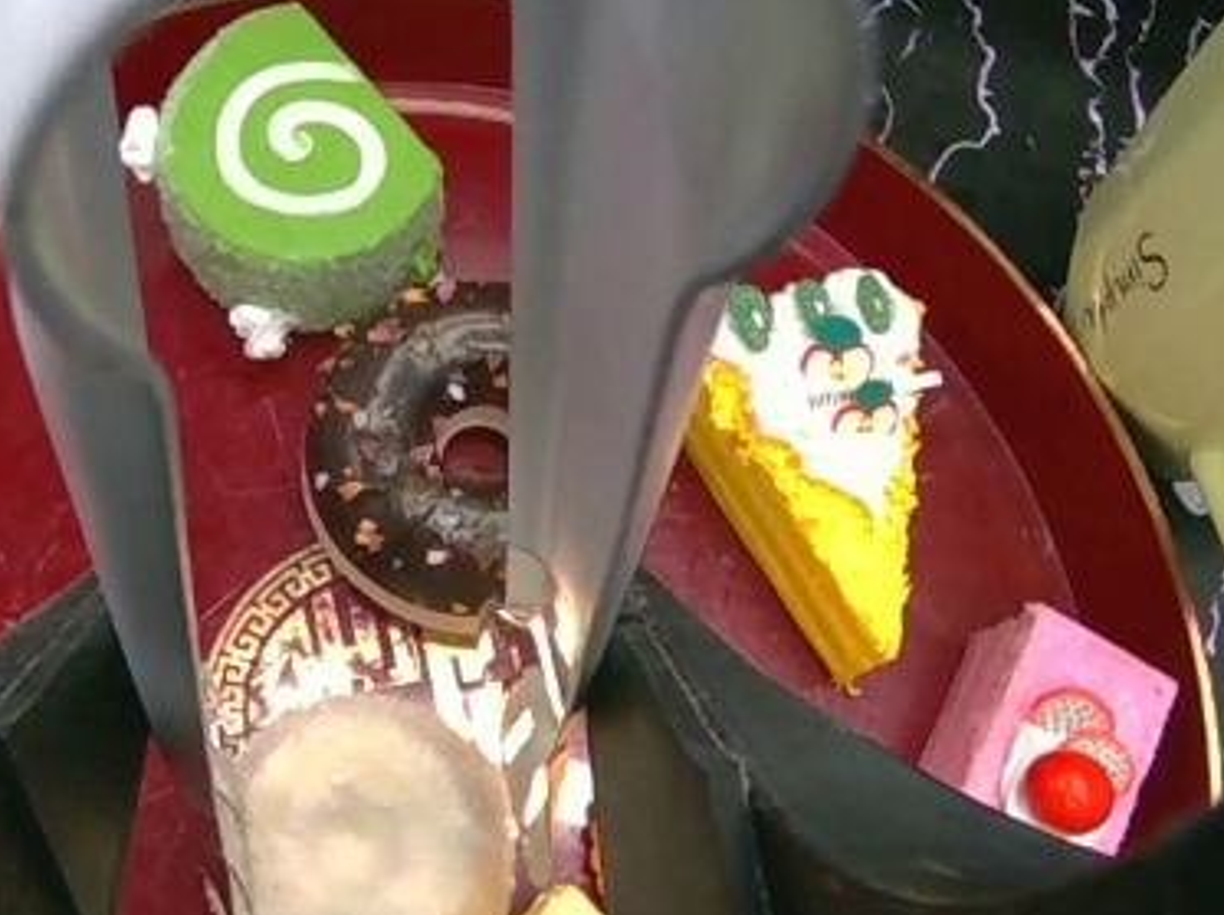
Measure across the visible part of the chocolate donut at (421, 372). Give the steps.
True span ≈ 6.2 cm
Edge pixels: (401, 616), (411, 288)
Apparent span = sqrt((411 - 401)^2 + (616 - 288)^2) = 328 px
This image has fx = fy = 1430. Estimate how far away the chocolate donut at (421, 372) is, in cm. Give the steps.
Distance from the camera = focal length * true span / apparent span = 1430 * 6.2 / 328 = 27.0 cm
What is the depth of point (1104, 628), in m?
0.28
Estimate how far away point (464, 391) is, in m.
0.27
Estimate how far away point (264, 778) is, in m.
0.24
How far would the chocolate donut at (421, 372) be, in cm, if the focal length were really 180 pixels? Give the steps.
Distance from the camera = focal length * true span / apparent span = 180 * 6.2 / 328 = 3.4 cm
